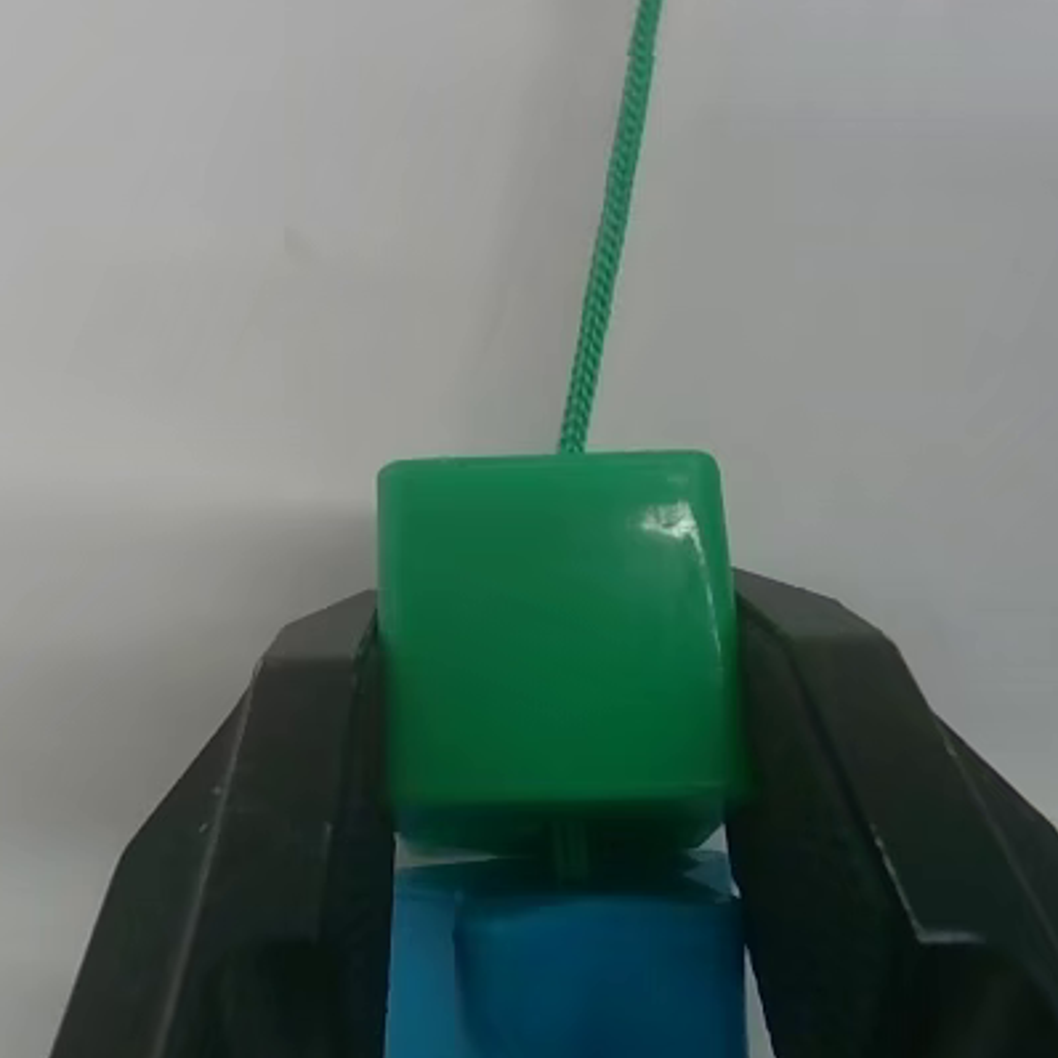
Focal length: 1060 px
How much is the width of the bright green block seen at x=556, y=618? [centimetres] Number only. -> 3
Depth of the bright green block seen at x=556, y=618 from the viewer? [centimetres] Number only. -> 8
